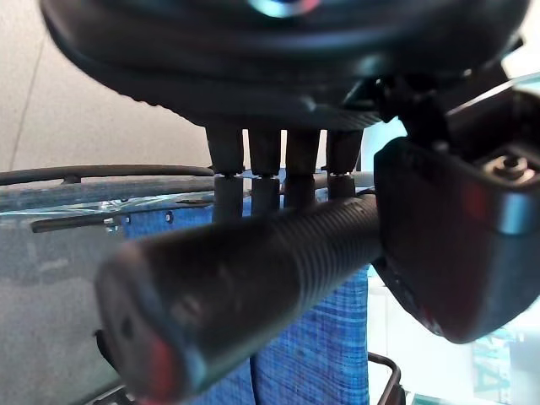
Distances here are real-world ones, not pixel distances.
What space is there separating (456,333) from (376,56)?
7.4 centimetres

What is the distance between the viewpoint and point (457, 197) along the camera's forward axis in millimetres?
59

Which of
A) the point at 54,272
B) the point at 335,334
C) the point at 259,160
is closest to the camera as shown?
the point at 259,160

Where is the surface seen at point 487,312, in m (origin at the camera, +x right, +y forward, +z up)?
(0.050, 0.063, -0.024)

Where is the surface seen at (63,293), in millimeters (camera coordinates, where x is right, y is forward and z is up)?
(-464, 541, -170)

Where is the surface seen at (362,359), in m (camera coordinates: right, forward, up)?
(0.111, 0.359, -0.205)

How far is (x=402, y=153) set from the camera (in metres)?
0.069

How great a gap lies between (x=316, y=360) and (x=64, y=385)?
1.797ft

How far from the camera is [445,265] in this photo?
67 millimetres

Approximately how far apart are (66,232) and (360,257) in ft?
2.236

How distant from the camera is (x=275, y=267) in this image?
0.212ft

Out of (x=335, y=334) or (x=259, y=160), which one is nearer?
(x=259, y=160)

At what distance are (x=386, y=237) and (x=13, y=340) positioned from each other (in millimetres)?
700

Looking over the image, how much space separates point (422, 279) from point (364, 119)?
5.0 cm

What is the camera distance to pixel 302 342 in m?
0.400

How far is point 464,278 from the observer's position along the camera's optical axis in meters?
0.064

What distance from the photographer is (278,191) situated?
13.0 centimetres

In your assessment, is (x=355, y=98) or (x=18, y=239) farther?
(x=18, y=239)

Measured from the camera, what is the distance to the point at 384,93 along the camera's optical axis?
0.201 feet

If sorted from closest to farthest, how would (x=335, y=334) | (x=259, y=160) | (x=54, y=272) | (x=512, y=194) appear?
(x=512, y=194) < (x=259, y=160) < (x=335, y=334) < (x=54, y=272)

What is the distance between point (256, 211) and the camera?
125 millimetres

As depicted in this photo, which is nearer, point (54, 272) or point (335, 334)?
point (335, 334)

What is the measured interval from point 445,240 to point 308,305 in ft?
0.132
